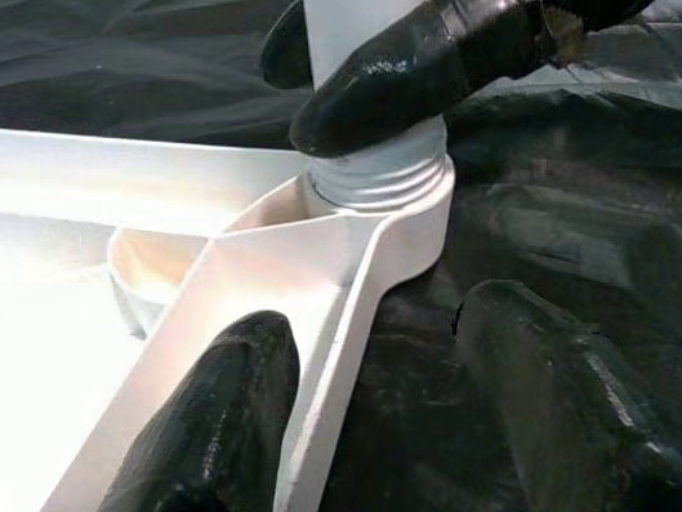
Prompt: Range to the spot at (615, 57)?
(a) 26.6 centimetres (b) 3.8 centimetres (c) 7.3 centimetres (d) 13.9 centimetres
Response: a

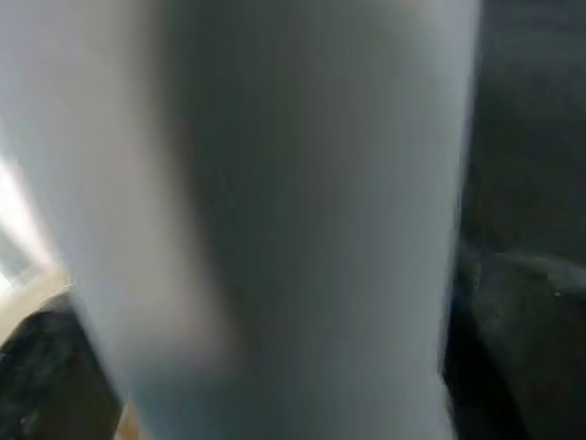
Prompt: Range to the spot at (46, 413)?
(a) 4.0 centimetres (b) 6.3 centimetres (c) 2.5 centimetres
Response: b

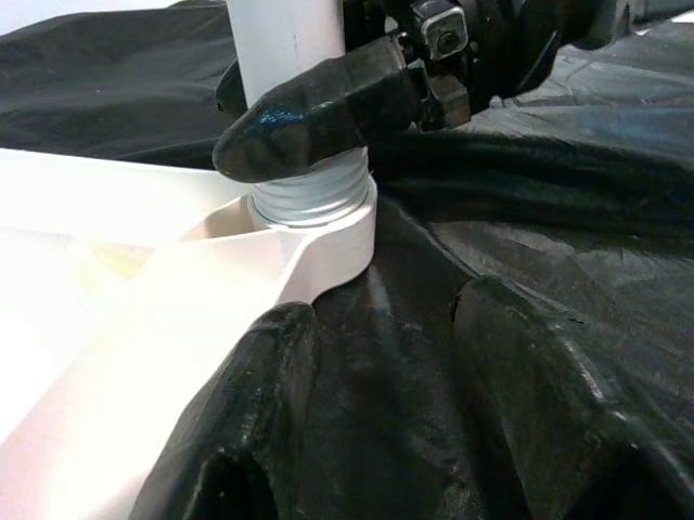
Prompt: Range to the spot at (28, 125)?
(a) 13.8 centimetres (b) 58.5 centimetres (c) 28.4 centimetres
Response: c

